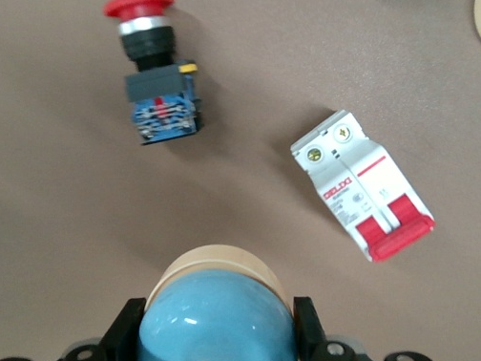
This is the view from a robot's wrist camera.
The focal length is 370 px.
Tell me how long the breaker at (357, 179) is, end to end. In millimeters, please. 72 mm
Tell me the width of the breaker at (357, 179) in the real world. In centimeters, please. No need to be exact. 3 cm
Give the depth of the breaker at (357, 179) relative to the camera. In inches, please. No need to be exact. 6 in
